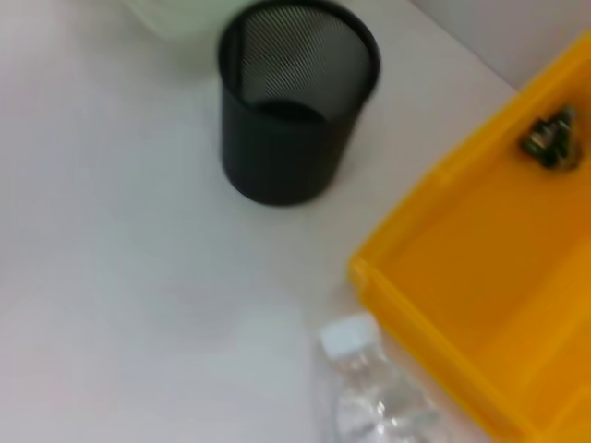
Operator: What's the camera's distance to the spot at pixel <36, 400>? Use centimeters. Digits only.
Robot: 29.9
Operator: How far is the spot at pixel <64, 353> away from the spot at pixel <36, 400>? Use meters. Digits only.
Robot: 0.027
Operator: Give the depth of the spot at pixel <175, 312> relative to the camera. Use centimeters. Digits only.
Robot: 32.5
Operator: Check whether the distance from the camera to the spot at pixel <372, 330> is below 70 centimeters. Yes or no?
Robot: yes
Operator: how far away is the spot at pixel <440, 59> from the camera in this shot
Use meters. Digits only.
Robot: 0.420
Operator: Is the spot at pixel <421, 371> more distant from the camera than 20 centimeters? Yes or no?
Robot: yes
